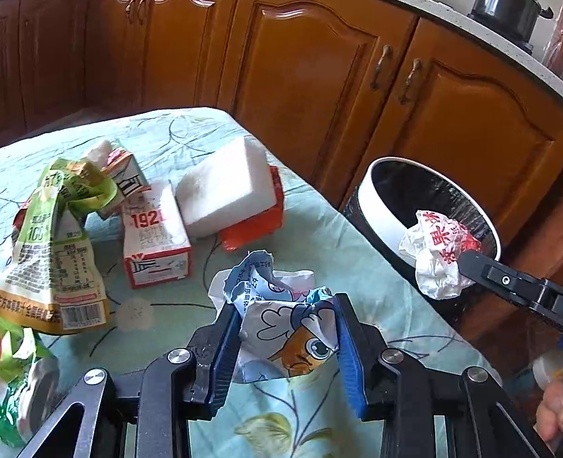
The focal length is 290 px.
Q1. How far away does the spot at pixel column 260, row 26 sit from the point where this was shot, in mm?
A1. 603

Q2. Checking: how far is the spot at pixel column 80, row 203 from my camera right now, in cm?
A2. 15.0

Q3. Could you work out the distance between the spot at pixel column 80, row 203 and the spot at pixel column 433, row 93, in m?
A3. 0.634

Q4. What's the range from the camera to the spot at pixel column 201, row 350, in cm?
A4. 8.1

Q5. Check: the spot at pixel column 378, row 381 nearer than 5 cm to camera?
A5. no

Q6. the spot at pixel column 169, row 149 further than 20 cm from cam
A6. yes

